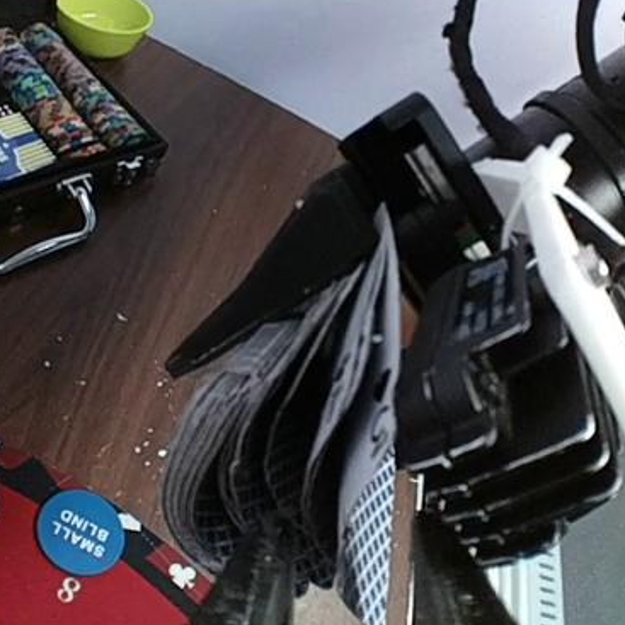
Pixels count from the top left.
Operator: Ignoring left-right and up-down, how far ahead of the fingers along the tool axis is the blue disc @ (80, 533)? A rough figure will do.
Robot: about 0.10 m
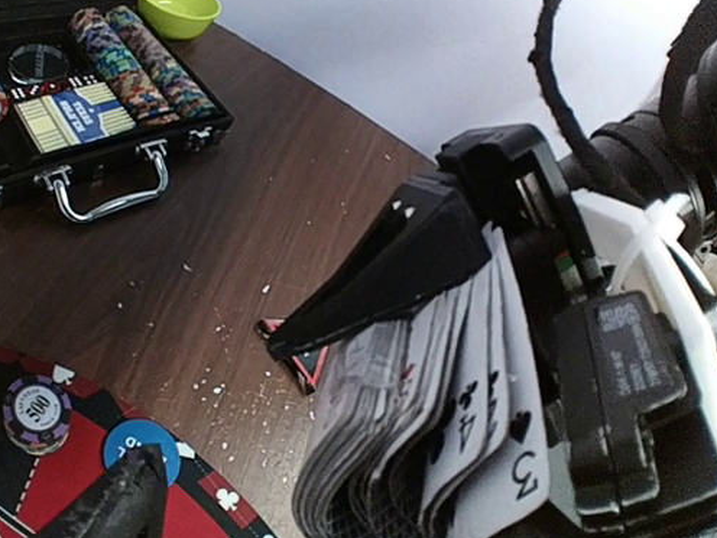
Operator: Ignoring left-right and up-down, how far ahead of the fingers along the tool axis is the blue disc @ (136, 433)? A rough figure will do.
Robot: about 0.13 m
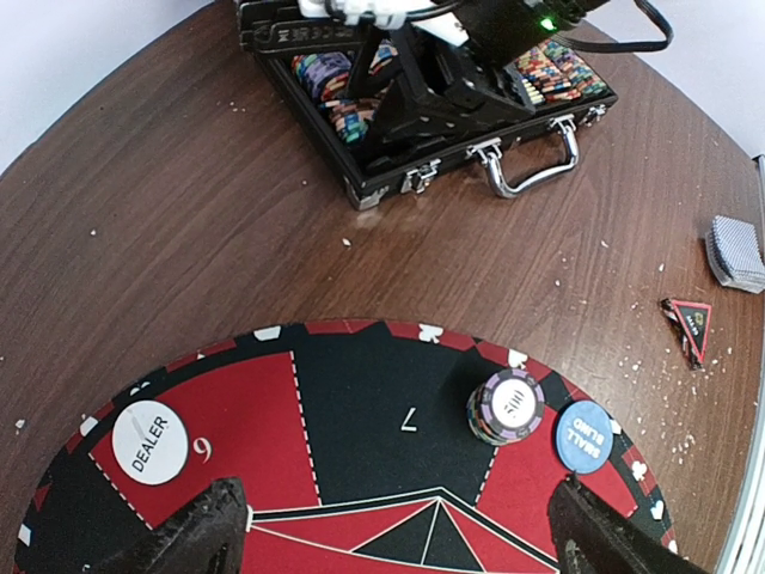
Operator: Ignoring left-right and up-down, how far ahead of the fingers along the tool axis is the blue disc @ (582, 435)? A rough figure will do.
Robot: about 0.11 m
